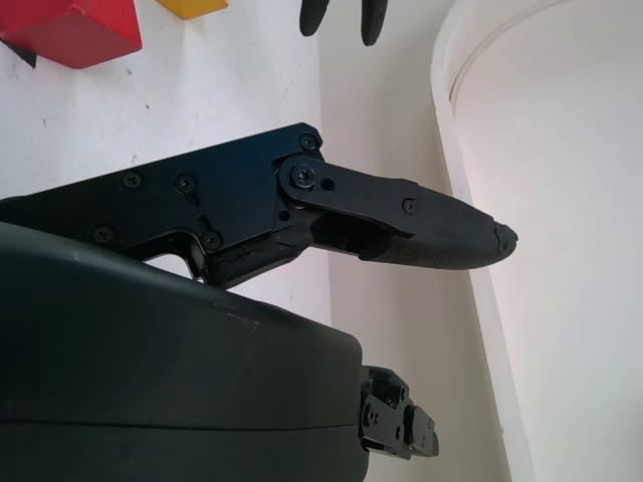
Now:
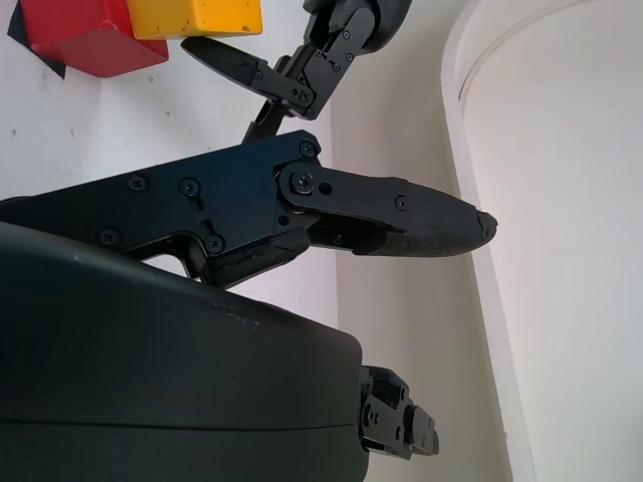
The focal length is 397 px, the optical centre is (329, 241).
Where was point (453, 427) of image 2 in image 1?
[450, 425]
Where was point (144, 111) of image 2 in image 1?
[122, 105]
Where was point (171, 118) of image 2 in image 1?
[152, 113]
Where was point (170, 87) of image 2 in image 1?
[150, 82]
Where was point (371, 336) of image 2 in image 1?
[365, 336]
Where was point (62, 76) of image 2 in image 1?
[33, 66]
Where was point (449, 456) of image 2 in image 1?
[448, 455]
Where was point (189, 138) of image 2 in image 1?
[171, 133]
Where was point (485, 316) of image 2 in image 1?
[479, 312]
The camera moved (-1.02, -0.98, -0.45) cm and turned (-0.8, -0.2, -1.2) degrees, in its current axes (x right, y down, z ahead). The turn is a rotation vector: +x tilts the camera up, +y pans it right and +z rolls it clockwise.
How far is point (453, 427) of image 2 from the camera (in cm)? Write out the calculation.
In image 1: (450, 425)
Lens distortion: small
Without the rotation = (450, 425) rotated by (0.8, 0.2, 1.2) degrees = (447, 421)
Shift in x = 447 - 453 = -6 px, too small to triangulate
Depth by eye: about 57.7 cm
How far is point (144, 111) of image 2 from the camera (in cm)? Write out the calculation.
In image 1: (122, 105)
Lens distortion: small
Without the rotation = (122, 105) rotated by (0.8, 0.2, 1.2) degrees = (126, 95)
Shift in x = 126 - 144 = -18 px
Pixels from centre = 126 - 329 = -203 px
Depth = (focal length * move right - pixels from centre * move ahead) / shift = (397 * (-1.02) - (-203) * (-0.45)) / (-18) = (-404.94 - 91.35) / (-18) = -496.29 / (-18) = 27.6 cm
